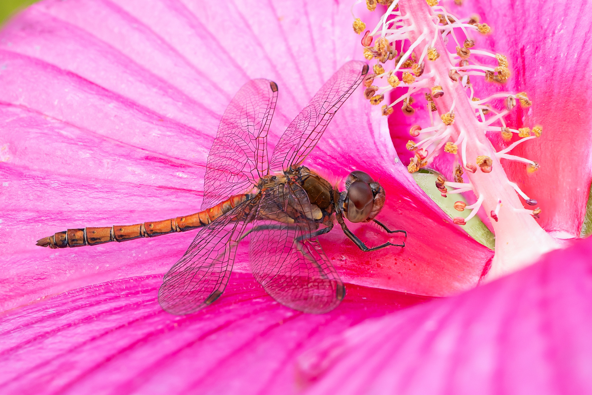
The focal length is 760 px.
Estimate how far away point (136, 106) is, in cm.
8.8
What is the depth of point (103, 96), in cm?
8.7
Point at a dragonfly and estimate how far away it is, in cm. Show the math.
Pixel: (261, 206)
Opposite edges: (158, 292), (365, 72)
Apparent size = √((365 − 158)² + (292 − 72)²) = 302 px
Actual size ≈ 3.5 cm
Depth = focal length × actual size / apparent size = 760 × 3.5 / 302 = 8.8 cm
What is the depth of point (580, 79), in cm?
8.5
